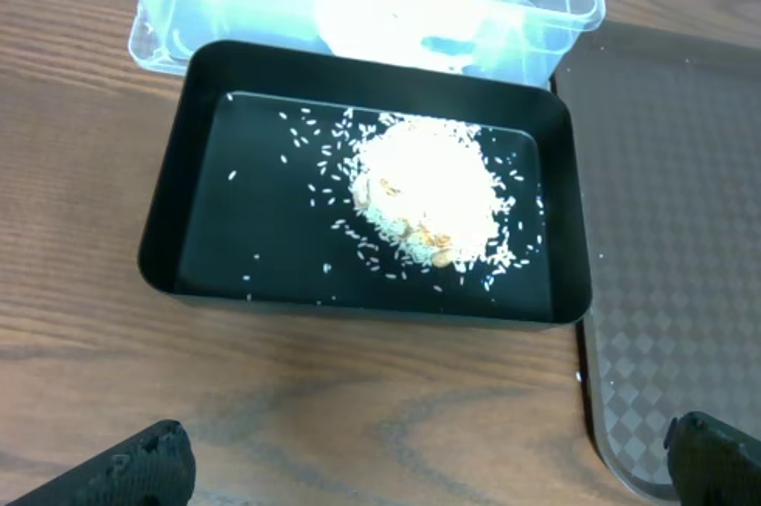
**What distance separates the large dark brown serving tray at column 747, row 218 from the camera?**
42.0 cm from the camera.

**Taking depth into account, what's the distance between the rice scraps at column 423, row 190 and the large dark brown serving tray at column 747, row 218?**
Looks like 27.8 cm.

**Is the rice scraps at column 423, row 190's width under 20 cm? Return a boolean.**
true

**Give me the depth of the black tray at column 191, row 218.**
32.7 cm.

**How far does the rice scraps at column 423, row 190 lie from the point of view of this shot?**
Depth: 36.7 cm.

